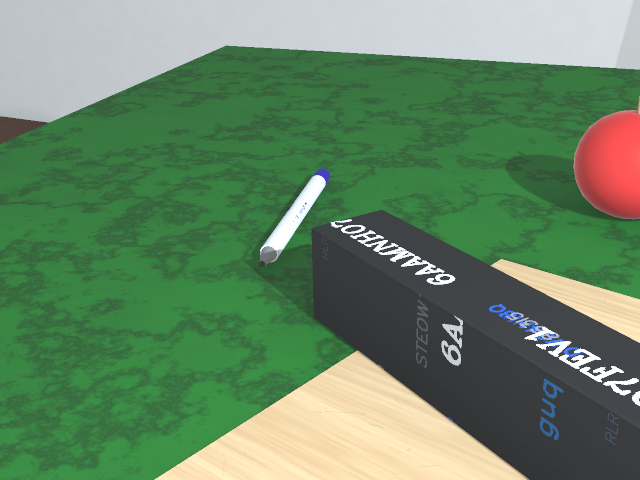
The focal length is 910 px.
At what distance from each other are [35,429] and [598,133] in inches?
13.68

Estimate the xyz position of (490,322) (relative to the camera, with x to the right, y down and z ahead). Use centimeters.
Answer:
(6.2, 3.0, 32.9)

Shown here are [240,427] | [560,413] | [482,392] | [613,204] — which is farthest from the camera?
[613,204]

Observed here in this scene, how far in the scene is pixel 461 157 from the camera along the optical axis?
65.6 centimetres

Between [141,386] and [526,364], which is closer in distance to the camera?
[526,364]

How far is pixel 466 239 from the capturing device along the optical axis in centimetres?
51.9

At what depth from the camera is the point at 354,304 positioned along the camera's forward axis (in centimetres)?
39.7

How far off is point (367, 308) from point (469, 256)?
0.049 m

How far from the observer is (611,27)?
2486 millimetres

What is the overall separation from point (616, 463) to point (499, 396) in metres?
0.053

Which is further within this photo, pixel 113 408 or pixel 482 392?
pixel 113 408

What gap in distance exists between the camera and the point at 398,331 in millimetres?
371

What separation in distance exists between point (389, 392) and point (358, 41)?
2.548 meters

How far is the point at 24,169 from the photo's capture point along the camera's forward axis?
651 millimetres

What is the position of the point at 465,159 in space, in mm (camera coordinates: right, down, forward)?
(105, -58, 651)

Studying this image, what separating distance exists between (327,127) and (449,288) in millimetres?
397

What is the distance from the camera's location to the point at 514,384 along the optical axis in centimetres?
31.4

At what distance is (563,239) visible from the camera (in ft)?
1.694

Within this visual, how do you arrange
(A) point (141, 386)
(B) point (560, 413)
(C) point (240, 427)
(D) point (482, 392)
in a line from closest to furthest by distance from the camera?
(B) point (560, 413), (D) point (482, 392), (C) point (240, 427), (A) point (141, 386)

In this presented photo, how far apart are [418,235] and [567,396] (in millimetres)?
128

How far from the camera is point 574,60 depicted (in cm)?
256.2

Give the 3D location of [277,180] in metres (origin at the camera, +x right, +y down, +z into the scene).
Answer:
(-0.029, -0.041, 0.618)

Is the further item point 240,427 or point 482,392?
point 240,427
